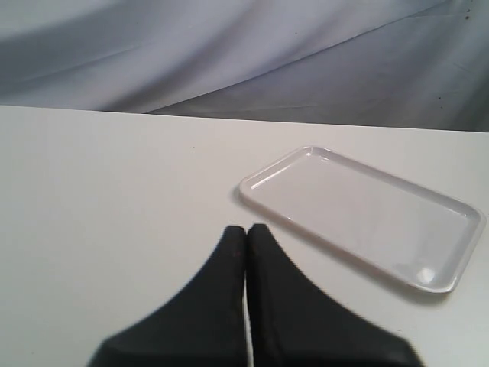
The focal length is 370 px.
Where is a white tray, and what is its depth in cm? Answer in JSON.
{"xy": [416, 233], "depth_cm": 43.8}
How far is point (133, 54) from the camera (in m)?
1.019
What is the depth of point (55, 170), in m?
0.515
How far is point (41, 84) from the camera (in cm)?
100.1
